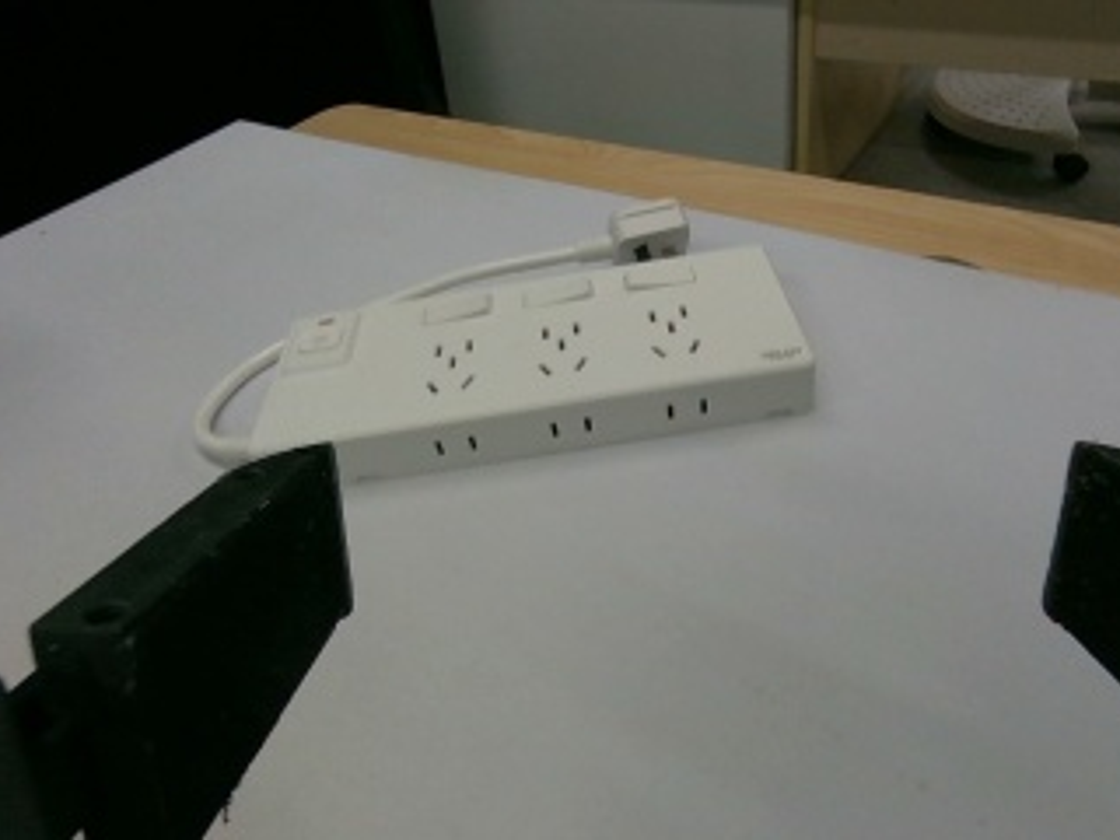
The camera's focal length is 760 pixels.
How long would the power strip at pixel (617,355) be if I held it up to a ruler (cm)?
21.0
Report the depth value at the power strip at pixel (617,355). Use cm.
29.3
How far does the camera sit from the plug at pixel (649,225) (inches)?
13.7
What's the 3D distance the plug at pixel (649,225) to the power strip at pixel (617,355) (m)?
0.086
